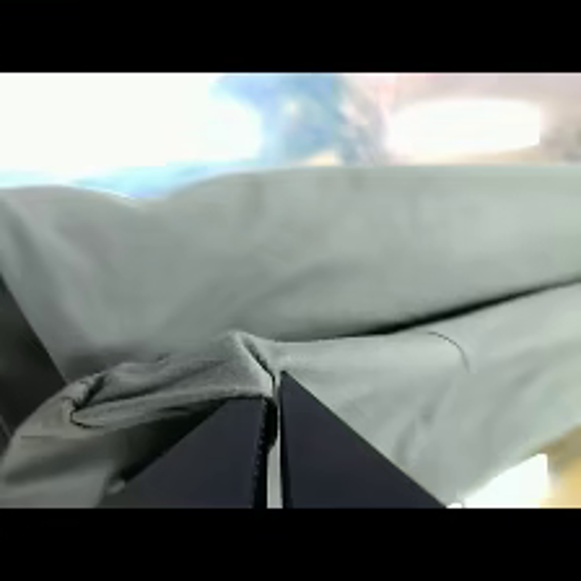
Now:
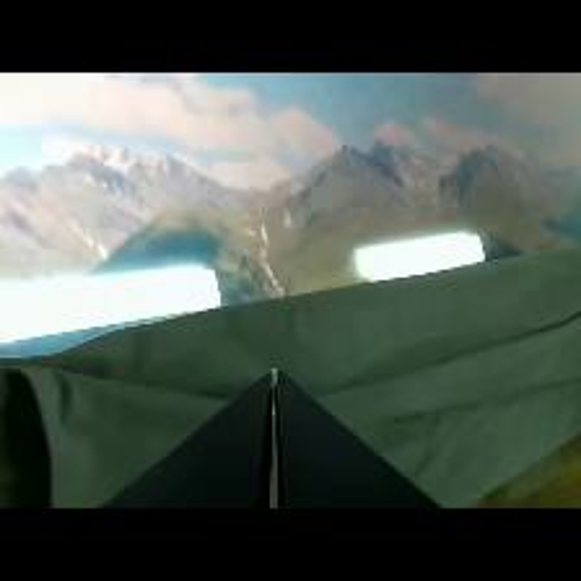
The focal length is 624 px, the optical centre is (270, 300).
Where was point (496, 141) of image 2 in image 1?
out of view
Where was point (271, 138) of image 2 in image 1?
out of view
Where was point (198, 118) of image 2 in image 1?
out of view
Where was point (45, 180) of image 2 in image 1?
out of view
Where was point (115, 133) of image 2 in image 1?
out of view
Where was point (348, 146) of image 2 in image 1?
out of view
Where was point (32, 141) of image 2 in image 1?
out of view
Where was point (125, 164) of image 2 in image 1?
out of view
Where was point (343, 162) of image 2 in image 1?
out of view
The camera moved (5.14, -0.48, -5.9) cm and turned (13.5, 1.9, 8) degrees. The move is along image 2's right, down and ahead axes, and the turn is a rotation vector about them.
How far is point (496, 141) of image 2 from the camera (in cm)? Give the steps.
Match in image 1: out of view, so can't triangulate
Depth by eye ≈ 68.8 cm
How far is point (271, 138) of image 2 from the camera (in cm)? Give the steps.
Match in image 1: out of view, so can't triangulate
Depth by eye ≈ 48.6 cm
